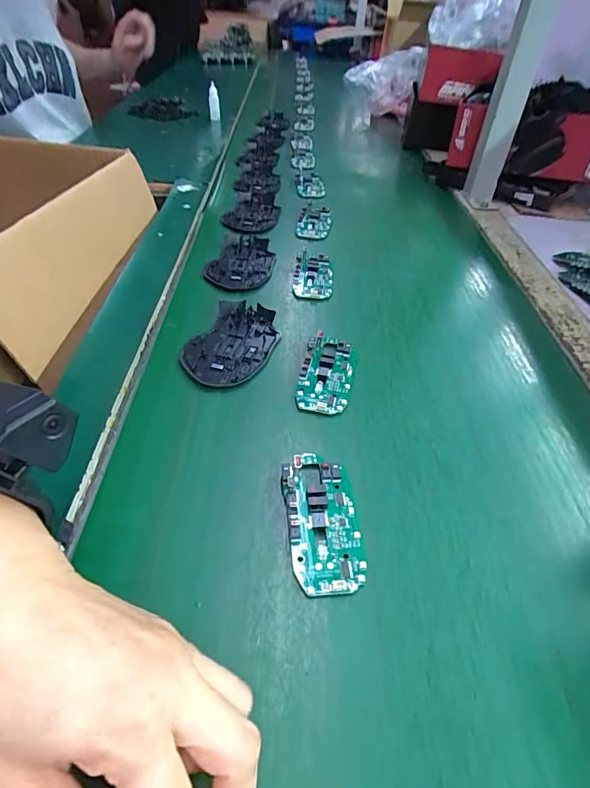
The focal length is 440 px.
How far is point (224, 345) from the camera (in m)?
0.41
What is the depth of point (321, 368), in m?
0.38
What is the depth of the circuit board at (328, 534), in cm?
28.6
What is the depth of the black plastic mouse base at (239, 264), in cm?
51.9
